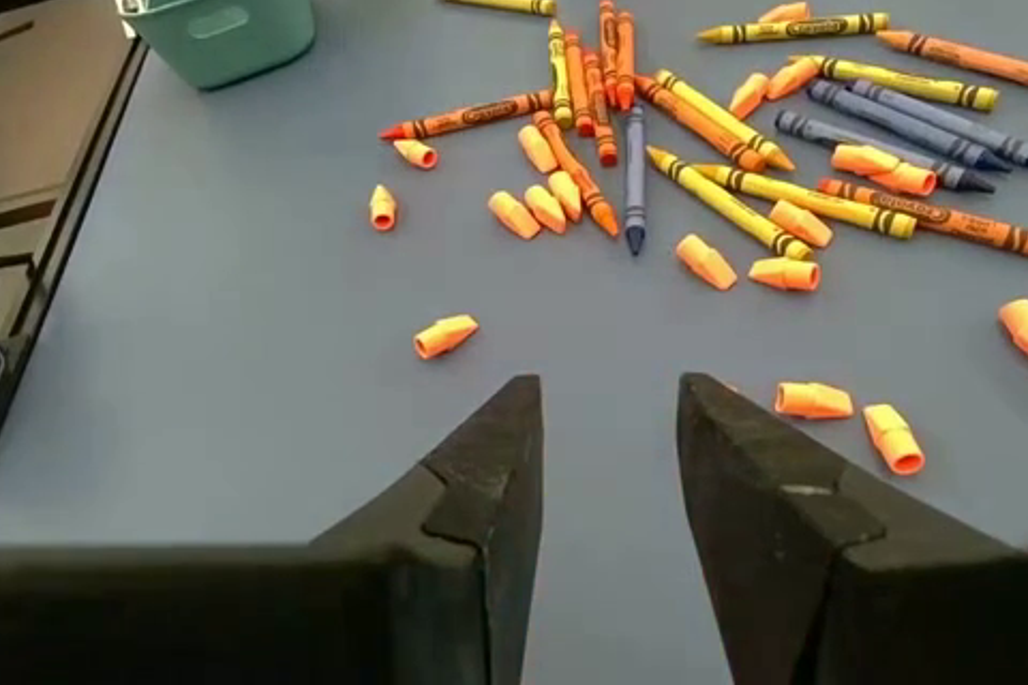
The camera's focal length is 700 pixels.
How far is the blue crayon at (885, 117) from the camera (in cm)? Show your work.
Real size ≈ 9.0 cm
Edges: (810, 84), (1006, 170)
Size in the image = √((1006 − 810)² + (170 − 84)²) = 214 px
Distance = focal length × real size ÷ size in the image = 700 × 9.0 ÷ 214 = 29.4 cm
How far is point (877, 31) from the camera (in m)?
0.342
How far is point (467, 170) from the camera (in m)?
0.342
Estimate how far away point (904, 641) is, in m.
0.052
